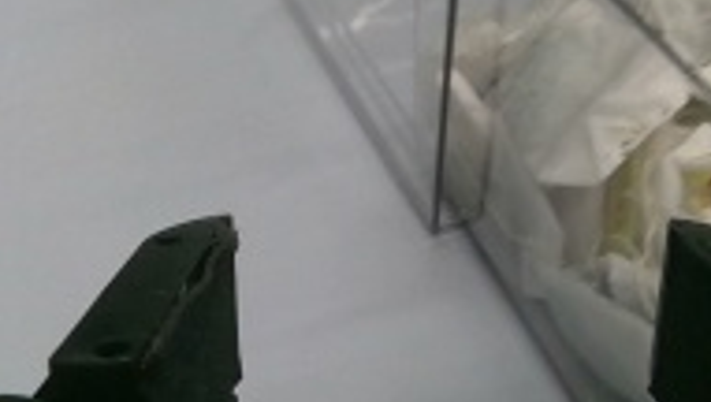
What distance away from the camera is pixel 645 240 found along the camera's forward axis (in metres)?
0.16

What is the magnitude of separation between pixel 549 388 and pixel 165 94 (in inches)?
6.28

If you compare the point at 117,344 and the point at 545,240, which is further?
the point at 545,240

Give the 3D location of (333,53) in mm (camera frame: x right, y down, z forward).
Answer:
(-7, -51, 281)

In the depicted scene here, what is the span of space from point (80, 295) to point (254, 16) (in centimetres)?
13.2

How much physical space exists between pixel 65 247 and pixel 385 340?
3.80 inches

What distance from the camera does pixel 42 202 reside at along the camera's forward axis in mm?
244

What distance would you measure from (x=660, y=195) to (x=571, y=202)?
0.02m

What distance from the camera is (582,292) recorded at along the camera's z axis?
0.17m

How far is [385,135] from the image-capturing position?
0.841 ft

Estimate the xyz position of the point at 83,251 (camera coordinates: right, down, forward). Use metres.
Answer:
(-0.077, 0.014, 0.231)

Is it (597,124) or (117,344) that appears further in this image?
(597,124)

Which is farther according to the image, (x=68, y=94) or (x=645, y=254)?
(x=68, y=94)

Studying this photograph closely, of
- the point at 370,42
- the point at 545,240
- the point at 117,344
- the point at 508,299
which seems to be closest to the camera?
the point at 117,344

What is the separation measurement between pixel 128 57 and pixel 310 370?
145 millimetres

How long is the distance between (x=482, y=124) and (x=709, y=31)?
0.06 metres

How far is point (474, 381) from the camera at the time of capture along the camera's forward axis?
0.20m

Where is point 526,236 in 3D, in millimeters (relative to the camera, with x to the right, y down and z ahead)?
(41, 9, 193)

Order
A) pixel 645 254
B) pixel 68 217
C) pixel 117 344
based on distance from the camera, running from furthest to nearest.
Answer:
pixel 68 217
pixel 645 254
pixel 117 344

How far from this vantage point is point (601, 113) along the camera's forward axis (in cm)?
17.2

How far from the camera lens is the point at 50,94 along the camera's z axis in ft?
0.91

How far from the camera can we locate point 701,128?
0.554 ft

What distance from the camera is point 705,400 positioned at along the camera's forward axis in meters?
0.09
